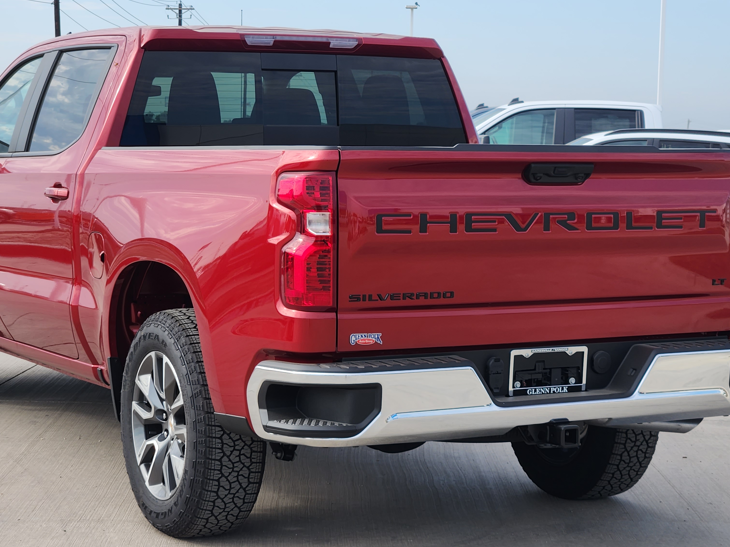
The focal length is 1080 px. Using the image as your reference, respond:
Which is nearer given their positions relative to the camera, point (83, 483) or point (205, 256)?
point (205, 256)

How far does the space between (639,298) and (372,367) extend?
1.11 metres

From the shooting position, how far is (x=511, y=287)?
369 centimetres

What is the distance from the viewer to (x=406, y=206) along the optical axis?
11.4 ft

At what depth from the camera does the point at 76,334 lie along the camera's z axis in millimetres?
4823

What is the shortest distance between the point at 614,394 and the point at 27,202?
2881 mm

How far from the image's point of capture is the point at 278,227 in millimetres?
3490

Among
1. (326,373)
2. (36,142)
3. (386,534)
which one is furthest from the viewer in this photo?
(36,142)

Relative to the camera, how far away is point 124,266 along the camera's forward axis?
14.2 ft

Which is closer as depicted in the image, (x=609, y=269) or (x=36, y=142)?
(x=609, y=269)

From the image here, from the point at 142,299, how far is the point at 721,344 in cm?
236

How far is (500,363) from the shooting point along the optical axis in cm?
371

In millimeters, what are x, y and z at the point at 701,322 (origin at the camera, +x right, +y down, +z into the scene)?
(1241, 181, 4057)

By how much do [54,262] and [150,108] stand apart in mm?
833

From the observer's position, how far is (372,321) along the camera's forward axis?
3.48m

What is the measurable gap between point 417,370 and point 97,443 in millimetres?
2697

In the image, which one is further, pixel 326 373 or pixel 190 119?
pixel 190 119

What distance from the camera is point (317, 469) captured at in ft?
17.3

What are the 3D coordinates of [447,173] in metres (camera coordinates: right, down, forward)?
(0.27, -0.33, 3.55)

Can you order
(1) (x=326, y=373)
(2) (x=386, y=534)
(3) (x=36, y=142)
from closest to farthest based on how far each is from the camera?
1. (1) (x=326, y=373)
2. (2) (x=386, y=534)
3. (3) (x=36, y=142)

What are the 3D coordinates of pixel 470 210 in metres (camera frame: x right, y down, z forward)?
(0.35, -0.21, 3.58)

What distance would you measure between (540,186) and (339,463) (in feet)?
7.21

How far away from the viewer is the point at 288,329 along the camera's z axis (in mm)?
3458
